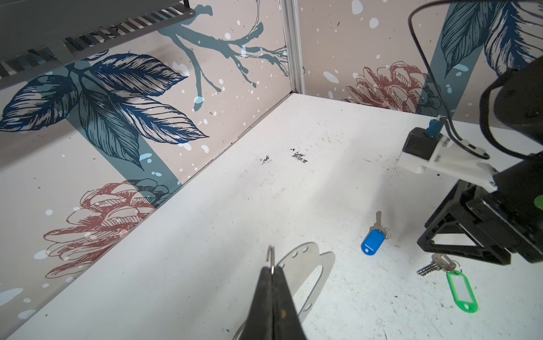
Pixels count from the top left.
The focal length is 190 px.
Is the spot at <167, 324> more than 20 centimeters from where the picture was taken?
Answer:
Yes
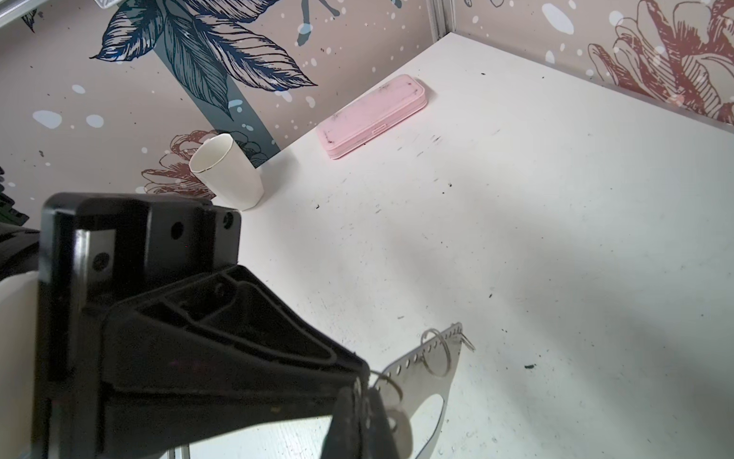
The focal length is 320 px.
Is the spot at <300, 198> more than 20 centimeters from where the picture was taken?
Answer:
Yes
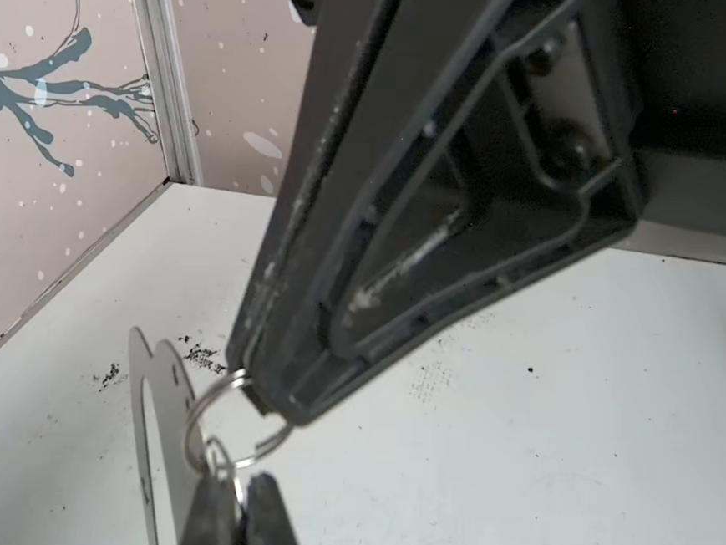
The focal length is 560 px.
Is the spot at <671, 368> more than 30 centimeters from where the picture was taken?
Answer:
Yes
